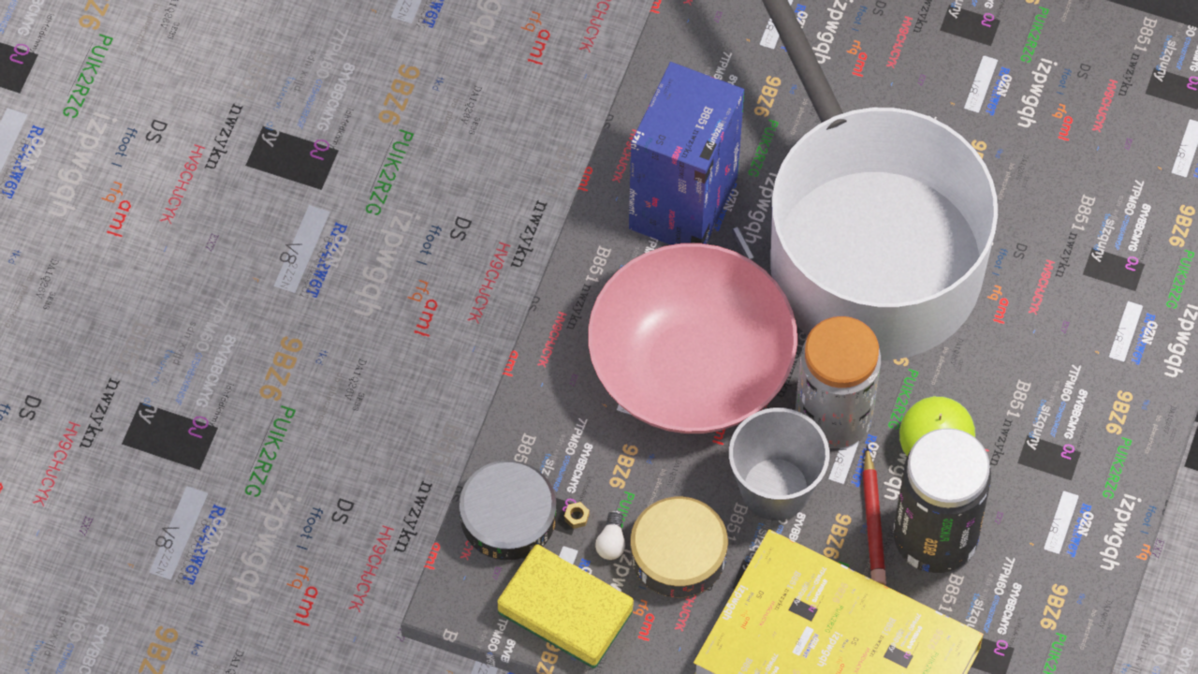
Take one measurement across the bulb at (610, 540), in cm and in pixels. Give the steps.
Physical size ≈ 4.4 cm
Endpoints: (610, 511), (610, 559)
Size in the image = 559 - 511 = 48 px
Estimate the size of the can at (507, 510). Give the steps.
Physical size ≈ 8.9 cm
Endpoints: (507, 461), (507, 560)
Size in the image = 560 - 461 = 99 px
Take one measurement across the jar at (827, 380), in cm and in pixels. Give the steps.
Physical size ≈ 6.8 cm
Endpoints: (799, 376), (876, 388)
Size in the image = √((876 - 799)² + (388 - 376)²) = 78 px
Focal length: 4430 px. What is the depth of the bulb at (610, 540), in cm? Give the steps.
Depth = focal length × physical size / size in the image = 4430 × 4.4 / 48 = 406.1 cm
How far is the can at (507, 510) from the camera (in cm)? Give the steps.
Depth = focal length × physical size / size in the image = 4430 × 8.9 / 99 = 398.3 cm
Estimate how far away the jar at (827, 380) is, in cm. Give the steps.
Depth = focal length × physical size / size in the image = 4430 × 6.8 / 78 = 386.2 cm
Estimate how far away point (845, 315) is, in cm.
392.6
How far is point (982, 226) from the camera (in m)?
4.01
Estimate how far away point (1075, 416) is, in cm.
397.4
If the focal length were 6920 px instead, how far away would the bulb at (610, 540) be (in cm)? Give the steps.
Depth = focal length × physical size / size in the image = 6920 × 4.4 / 48 = 634.3 cm
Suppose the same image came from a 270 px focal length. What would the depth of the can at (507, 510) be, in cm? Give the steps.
Depth = focal length × physical size / size in the image = 270 × 8.9 / 99 = 24.3 cm
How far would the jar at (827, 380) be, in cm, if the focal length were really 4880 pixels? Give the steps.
Depth = focal length × physical size / size in the image = 4880 × 6.8 / 78 = 425.4 cm
